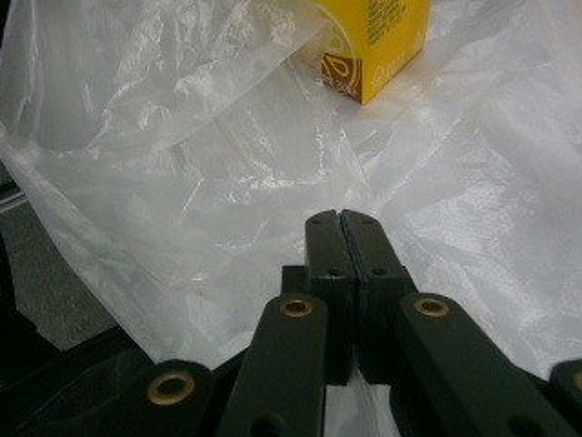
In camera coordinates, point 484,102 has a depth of 14 cm.
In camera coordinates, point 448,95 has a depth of 14 cm.
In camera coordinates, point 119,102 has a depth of 17 cm.
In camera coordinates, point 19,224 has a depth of 106 cm.
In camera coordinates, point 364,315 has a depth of 8 cm.
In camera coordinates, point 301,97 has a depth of 16 cm.
